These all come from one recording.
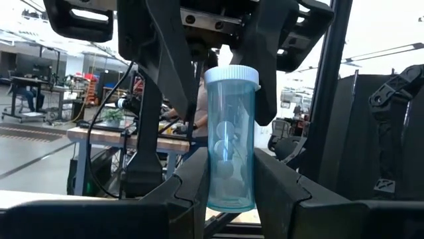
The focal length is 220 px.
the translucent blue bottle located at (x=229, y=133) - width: 2.1 cm
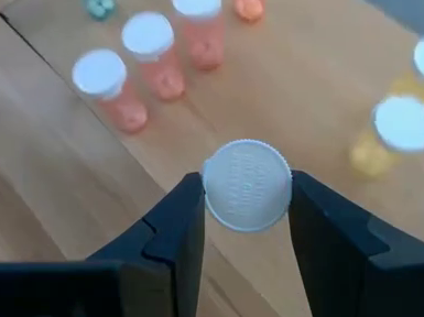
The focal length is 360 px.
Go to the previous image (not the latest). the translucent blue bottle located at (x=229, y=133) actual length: 6.5 cm
